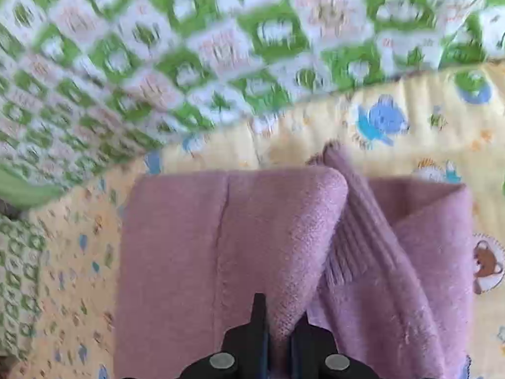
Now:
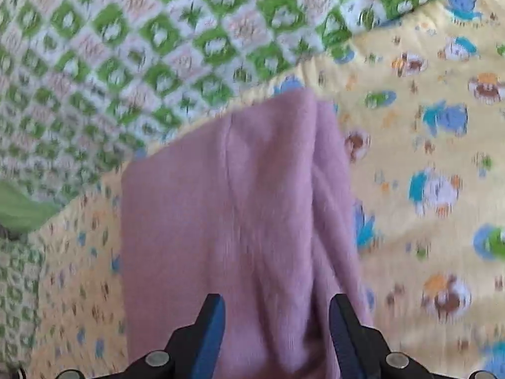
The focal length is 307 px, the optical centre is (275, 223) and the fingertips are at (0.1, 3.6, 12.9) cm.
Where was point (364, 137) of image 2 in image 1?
[498, 256]
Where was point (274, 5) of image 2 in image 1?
out of view
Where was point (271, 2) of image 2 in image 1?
out of view
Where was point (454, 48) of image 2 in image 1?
out of view
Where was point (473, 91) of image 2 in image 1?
out of view
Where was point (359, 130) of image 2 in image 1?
[492, 241]
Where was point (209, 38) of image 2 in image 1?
[266, 18]
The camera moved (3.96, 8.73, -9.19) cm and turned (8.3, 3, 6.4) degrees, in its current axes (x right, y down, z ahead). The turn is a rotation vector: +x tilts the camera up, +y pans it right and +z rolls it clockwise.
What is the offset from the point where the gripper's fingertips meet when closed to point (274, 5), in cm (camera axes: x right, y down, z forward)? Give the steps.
Same point in image 1: out of view, so can't triangulate
Estimated depth: about 22.9 cm
Right of the camera: about -0.1 cm
Down from the camera: about -19.9 cm
Offset = (right, down, depth) - fingertips = (-0.1, -19.9, 22.9) - (0.1, 3.6, 12.9) = (-0.2, -23.5, 10.0) cm
Would the fingertips close on that exact spot? no
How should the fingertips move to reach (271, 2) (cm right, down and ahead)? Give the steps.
Same point in image 1: out of view, so can't triangulate
Estimated depth: about 22.6 cm
Right of the camera: about -0.4 cm
Down from the camera: about -20.2 cm
Offset = (right, down, depth) - fingertips = (-0.4, -20.2, 22.6) - (0.1, 3.6, 12.9) = (-0.5, -23.8, 9.7) cm
Would the fingertips close on that exact spot? no
